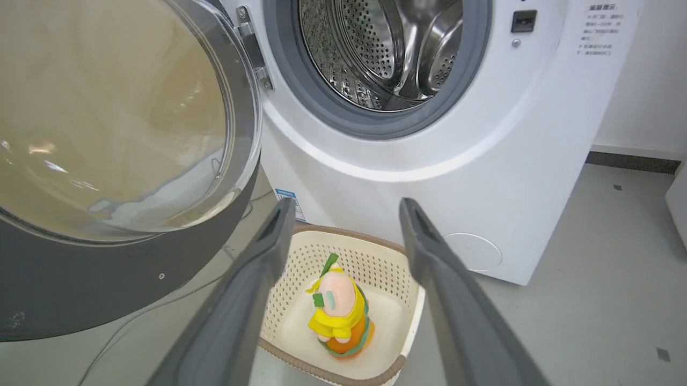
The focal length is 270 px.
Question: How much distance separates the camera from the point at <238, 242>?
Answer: 0.787 metres

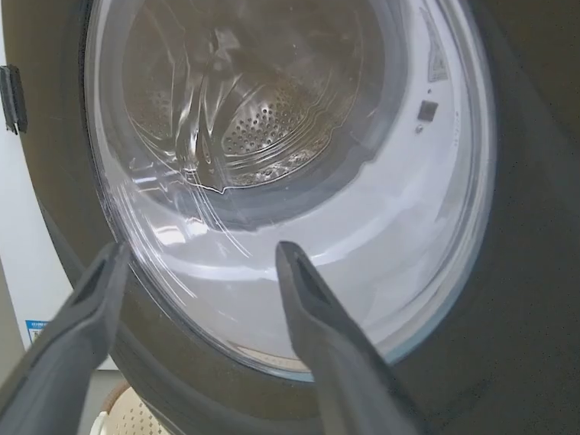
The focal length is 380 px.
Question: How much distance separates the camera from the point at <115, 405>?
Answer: 0.402 metres

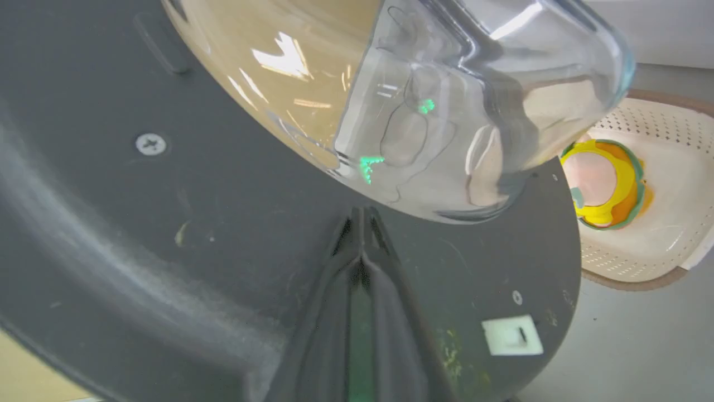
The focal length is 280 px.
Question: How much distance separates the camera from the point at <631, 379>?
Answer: 0.392 metres

